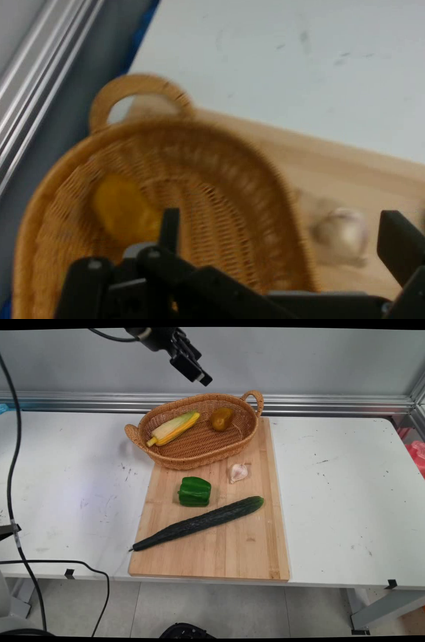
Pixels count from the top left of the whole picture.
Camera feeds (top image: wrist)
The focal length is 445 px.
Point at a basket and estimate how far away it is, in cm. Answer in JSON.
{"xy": [225, 178], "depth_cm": 46.2}
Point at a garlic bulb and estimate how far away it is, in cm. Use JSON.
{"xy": [339, 233], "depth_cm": 44.0}
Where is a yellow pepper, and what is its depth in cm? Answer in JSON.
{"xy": [122, 209], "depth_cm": 42.3}
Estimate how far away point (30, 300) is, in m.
0.39
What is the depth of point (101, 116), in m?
0.43
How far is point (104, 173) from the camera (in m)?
0.45
